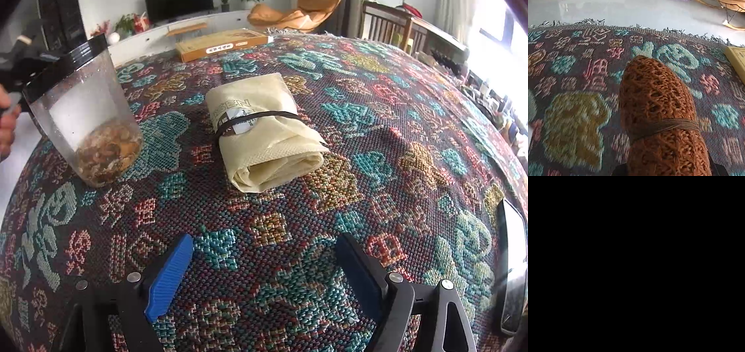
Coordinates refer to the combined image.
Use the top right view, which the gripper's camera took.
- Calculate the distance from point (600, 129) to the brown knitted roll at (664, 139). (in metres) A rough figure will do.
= 0.12
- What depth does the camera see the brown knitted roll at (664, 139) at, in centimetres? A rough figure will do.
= 8
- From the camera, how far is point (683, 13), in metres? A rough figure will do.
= 1.59
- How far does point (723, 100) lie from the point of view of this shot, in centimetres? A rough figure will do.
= 22
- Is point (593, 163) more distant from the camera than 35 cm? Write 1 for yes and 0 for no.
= 0
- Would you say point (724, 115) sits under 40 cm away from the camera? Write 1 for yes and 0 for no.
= 1
